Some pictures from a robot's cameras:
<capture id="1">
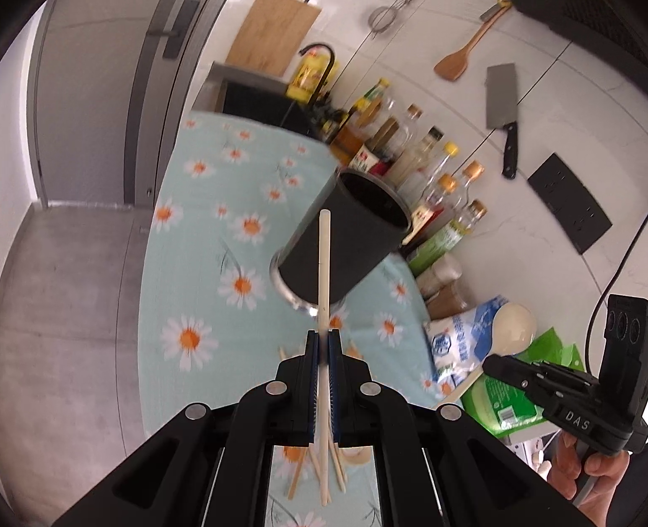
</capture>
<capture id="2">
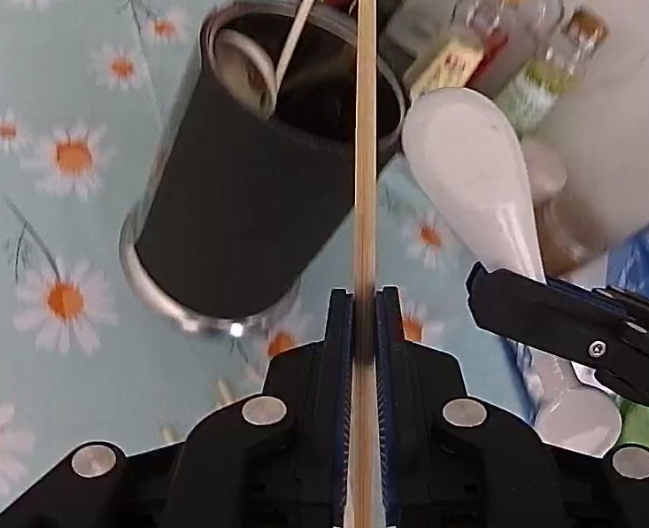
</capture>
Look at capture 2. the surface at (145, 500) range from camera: 7.3 centimeters
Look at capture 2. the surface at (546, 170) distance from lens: 41.4 centimeters
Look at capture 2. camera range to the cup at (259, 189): 22.4 centimeters
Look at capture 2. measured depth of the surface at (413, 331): 39.0 centimeters
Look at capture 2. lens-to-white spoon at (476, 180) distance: 15.0 centimeters
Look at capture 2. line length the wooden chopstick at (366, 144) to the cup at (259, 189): 9.4 centimeters
